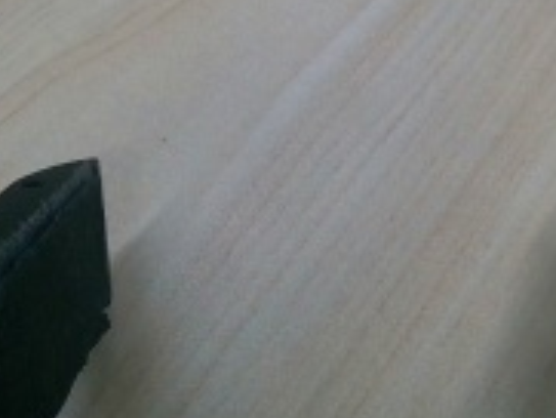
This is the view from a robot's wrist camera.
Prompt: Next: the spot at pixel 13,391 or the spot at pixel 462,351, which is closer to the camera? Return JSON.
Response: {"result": "spot at pixel 13,391"}

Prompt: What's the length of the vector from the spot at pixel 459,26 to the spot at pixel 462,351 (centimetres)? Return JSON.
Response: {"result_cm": 6.1}

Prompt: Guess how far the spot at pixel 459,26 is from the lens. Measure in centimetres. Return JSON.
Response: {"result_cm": 12.2}

